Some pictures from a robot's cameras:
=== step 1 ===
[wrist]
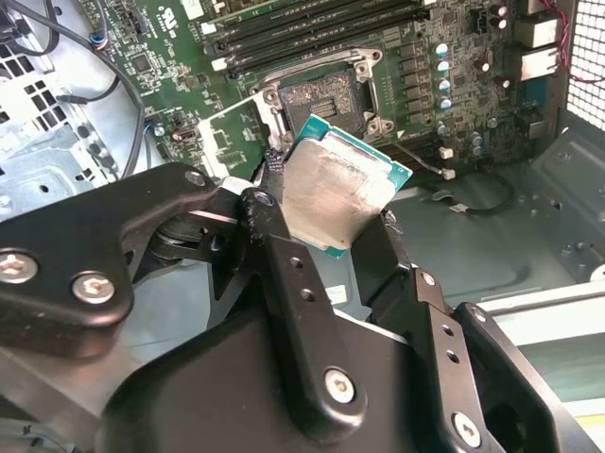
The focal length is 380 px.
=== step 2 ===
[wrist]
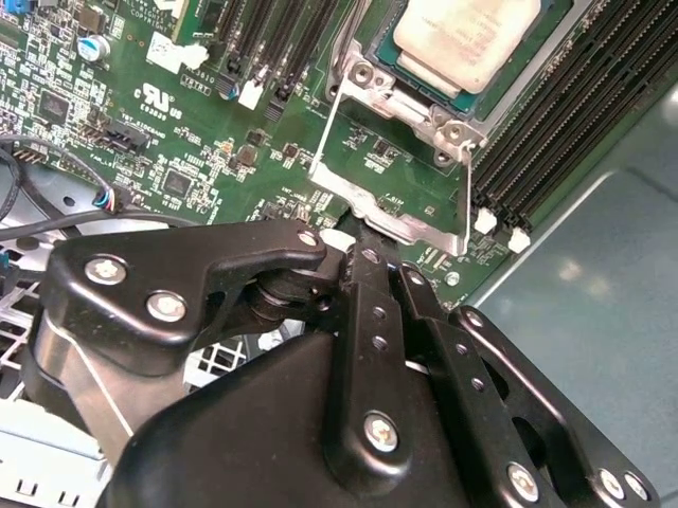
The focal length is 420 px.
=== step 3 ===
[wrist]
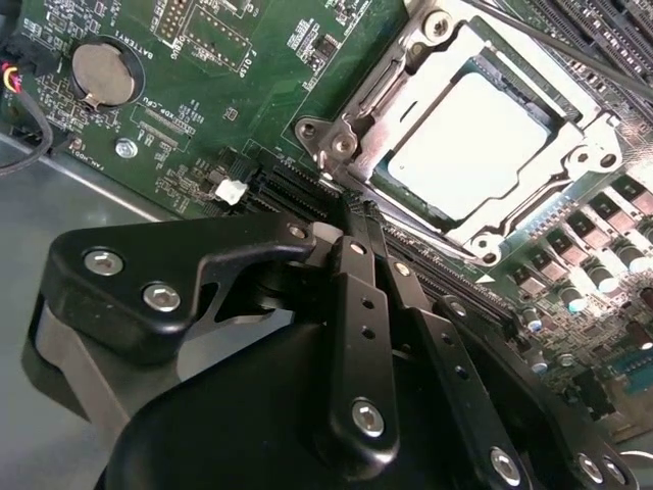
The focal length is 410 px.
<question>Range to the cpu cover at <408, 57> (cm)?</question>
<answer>Around 12.6 centimeters.</answer>
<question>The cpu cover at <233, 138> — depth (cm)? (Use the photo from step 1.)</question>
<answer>It's 31.2 centimeters away.</answer>
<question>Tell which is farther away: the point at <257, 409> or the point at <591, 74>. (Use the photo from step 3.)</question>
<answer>I'd go with the point at <591, 74>.</answer>
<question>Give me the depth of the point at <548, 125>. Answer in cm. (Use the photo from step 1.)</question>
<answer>It's about 27.6 centimeters away.</answer>
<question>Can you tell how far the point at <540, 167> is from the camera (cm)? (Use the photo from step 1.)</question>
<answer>Close to 26.3 centimeters.</answer>
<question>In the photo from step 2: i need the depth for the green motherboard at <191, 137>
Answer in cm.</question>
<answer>Maybe 18.6 centimeters.</answer>
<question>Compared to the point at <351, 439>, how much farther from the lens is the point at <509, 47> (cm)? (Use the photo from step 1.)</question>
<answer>The point at <509, 47> sits 20.3 centimeters further back.</answer>
